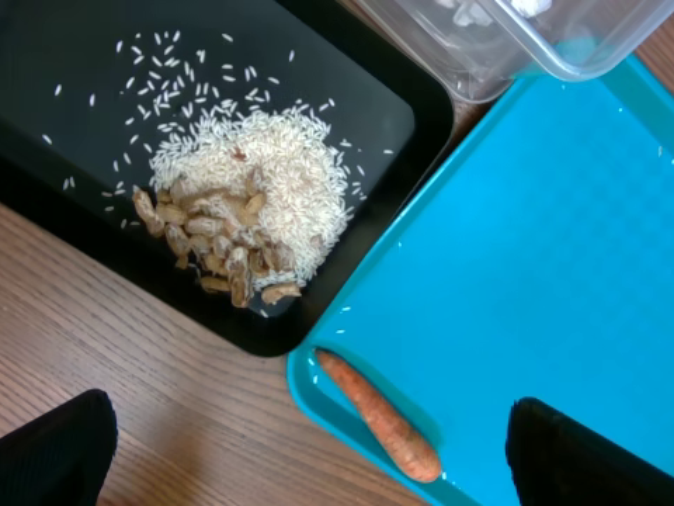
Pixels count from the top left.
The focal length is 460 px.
After a vertical cut through the gripper's center, which piece, right or left, should I keep to get rid of the carrot?
Left.
To approach the carrot from its side facing toward the gripper, should you come in from the right or left, in the camera's view?
Left.
